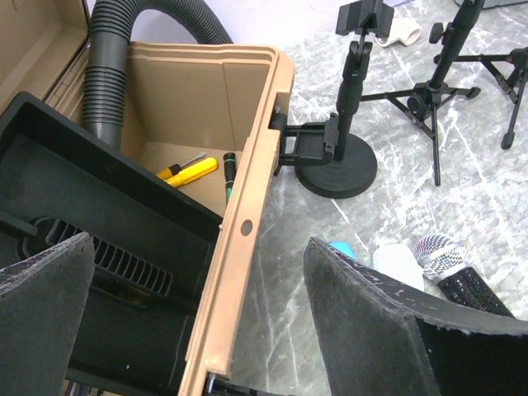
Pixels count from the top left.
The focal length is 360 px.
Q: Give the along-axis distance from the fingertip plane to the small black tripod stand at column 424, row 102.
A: 31.3 centimeters
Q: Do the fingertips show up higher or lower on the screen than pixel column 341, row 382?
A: Higher
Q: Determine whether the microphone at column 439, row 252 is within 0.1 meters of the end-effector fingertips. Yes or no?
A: No
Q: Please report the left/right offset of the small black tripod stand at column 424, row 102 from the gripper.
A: 27.9 centimeters right
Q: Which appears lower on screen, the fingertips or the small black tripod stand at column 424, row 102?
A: The fingertips
